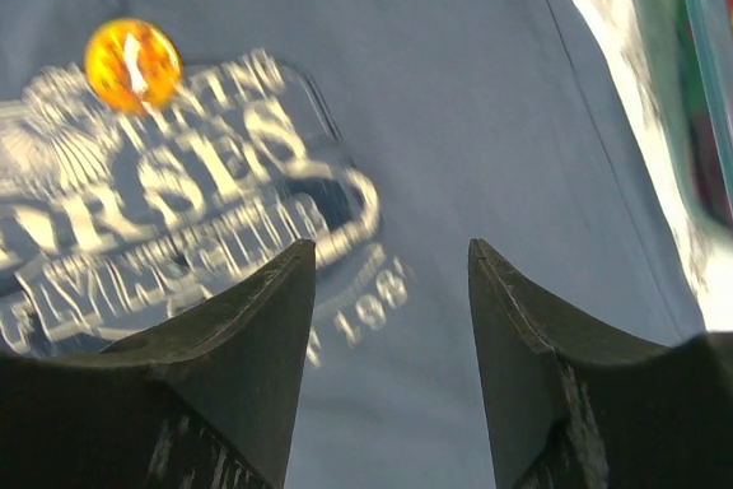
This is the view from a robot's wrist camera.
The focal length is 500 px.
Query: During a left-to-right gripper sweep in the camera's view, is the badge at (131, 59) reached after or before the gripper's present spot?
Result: before
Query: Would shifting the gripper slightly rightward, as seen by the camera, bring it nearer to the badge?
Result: no
